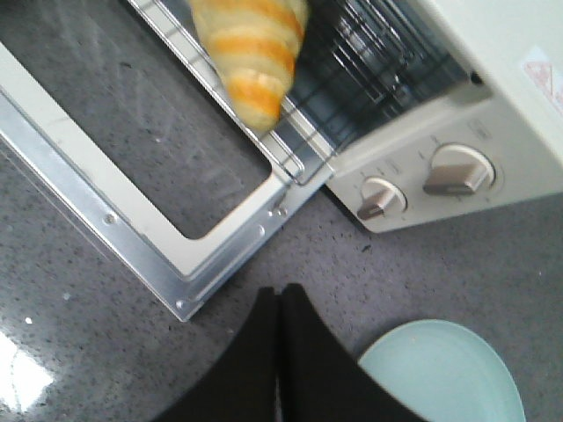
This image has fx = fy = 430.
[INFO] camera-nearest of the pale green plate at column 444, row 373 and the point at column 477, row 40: the point at column 477, row 40
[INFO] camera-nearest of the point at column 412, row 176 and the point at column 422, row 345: the point at column 412, row 176
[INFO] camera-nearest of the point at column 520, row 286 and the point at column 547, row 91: the point at column 547, row 91
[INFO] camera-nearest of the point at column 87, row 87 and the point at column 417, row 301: the point at column 87, row 87
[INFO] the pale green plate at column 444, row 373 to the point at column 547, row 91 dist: 0.265m
